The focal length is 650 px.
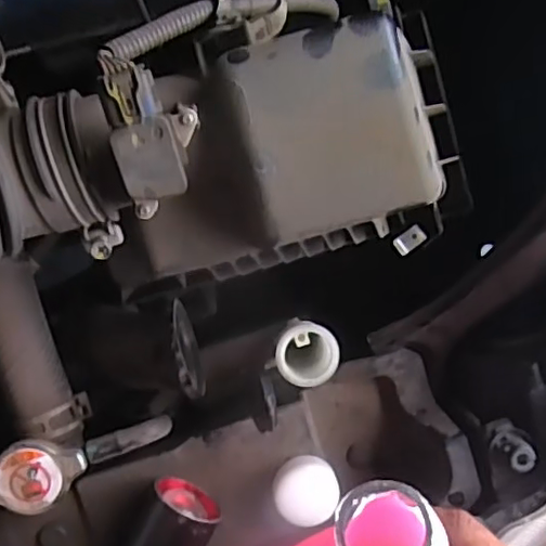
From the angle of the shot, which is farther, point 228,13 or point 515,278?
point 515,278

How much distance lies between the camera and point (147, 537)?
37.3 cm

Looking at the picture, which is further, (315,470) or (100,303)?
(100,303)

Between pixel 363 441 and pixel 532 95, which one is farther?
pixel 532 95

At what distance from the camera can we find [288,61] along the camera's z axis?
305mm

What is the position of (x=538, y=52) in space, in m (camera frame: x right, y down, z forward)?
(0.200, -0.165, 0.488)

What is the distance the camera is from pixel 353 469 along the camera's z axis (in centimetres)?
42.8

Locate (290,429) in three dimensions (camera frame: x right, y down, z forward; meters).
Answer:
(0.011, 0.099, 0.406)

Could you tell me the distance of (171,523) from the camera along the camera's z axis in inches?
14.80

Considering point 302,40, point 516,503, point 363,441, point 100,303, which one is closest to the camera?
point 302,40

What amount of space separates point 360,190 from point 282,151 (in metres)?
0.045

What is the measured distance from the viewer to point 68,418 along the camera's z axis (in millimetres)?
426

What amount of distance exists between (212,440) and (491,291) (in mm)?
198

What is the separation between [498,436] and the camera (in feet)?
1.244

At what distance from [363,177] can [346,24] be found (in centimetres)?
7.2

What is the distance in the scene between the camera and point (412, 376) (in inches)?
16.49

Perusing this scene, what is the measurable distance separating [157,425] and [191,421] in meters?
0.099

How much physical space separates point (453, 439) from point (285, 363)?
0.110m

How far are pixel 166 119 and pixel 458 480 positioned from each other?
0.866 feet

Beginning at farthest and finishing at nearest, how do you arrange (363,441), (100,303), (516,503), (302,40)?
1. (100,303)
2. (363,441)
3. (516,503)
4. (302,40)

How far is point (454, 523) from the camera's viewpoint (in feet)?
0.959

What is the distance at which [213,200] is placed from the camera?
350 mm

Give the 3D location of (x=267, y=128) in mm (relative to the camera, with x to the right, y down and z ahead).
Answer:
(-3, -69, 311)
